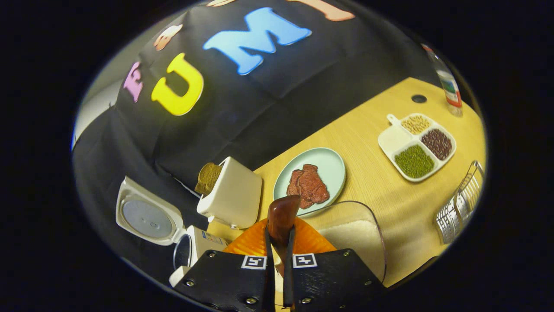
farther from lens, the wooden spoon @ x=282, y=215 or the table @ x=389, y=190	the table
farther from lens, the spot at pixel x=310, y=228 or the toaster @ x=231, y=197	the toaster @ x=231, y=197
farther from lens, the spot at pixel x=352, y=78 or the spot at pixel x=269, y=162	the spot at pixel x=269, y=162
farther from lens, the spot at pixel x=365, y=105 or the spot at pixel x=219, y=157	the spot at pixel x=219, y=157
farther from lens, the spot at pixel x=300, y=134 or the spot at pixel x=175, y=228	the spot at pixel x=300, y=134
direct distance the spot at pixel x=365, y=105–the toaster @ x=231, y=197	530mm
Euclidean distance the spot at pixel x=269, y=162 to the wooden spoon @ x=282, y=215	473mm
